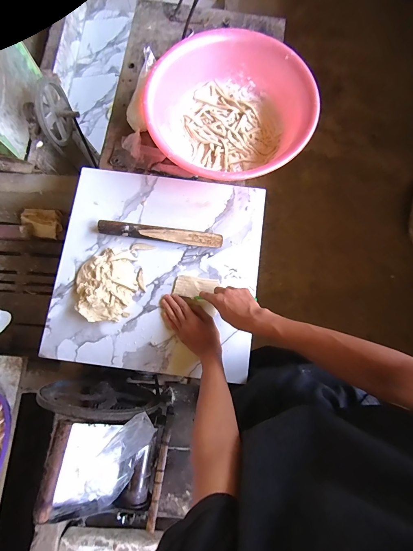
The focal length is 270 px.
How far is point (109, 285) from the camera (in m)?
0.61
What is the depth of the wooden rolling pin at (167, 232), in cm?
66.4
